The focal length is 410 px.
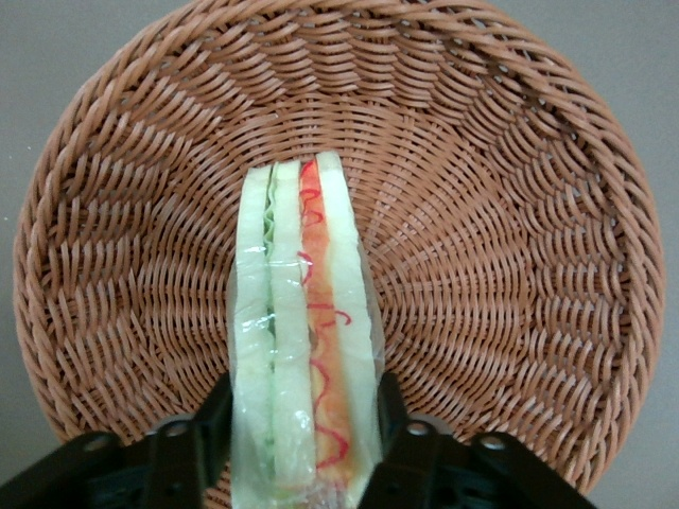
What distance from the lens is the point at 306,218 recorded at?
17.2cm

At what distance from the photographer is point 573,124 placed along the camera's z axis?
0.545ft

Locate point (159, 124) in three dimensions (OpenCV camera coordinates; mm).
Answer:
(-87, -64, 194)

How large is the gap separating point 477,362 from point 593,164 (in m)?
0.12

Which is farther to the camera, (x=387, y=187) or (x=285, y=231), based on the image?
(x=387, y=187)

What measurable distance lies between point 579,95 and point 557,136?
0.69 inches

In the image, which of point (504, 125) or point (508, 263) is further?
point (508, 263)

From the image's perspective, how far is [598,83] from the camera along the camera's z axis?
21.9 centimetres

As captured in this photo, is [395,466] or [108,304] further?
[108,304]

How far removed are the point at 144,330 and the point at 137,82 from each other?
134 mm

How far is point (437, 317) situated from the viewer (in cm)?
22.7

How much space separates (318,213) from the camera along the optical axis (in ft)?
0.57

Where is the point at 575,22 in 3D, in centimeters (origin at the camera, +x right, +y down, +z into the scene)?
(12.2, -12.5, 21.5)

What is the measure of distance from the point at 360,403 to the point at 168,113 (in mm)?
156

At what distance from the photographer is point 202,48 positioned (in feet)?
0.57

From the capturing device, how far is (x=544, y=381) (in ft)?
0.71

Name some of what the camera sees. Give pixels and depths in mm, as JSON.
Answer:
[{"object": "reddish-brown wicker basket", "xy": [509, 264], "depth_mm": 221}, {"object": "sandwich", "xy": [302, 308], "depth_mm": 154}]

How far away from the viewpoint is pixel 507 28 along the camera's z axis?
16.2 centimetres
